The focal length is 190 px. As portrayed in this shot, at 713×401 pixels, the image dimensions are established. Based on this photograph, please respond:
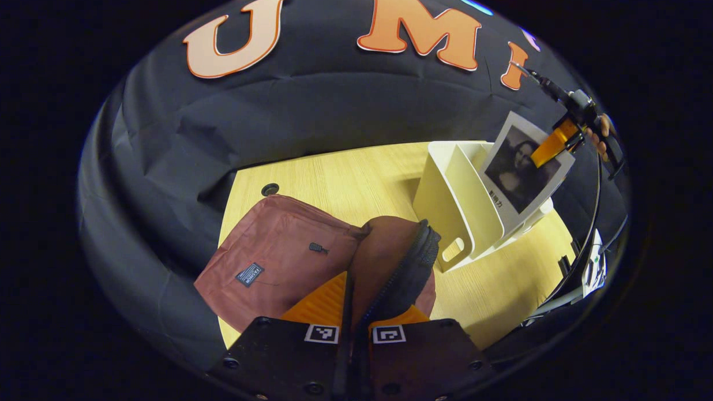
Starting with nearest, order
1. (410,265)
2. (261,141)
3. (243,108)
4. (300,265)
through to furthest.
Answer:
(410,265), (300,265), (243,108), (261,141)

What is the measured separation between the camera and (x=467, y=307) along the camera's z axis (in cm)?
28.8

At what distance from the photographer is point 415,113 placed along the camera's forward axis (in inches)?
20.20

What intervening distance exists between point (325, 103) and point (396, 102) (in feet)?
0.672

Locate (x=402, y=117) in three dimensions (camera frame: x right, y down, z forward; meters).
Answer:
(0.150, -0.302, 0.523)

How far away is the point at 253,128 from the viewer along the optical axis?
1.415 feet

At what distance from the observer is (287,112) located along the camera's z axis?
1.364ft

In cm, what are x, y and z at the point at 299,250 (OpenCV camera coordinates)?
(-10.1, 10.1, 30.4)

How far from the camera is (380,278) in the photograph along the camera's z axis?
0.109 meters

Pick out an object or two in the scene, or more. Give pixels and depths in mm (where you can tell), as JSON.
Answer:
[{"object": "rack", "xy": [456, 205], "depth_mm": 277}, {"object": "book", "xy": [522, 173]}, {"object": "tabletop", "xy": [352, 176], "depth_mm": 548}, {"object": "bag", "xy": [282, 263], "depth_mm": 286}]

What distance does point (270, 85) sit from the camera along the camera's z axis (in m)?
0.328

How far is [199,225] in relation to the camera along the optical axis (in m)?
0.430

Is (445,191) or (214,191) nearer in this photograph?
(445,191)

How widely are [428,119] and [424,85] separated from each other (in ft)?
0.512

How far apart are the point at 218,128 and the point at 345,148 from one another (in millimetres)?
424

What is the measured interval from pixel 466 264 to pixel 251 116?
69.3 centimetres

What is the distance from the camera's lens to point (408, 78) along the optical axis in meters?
0.380

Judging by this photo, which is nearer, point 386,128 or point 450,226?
point 450,226
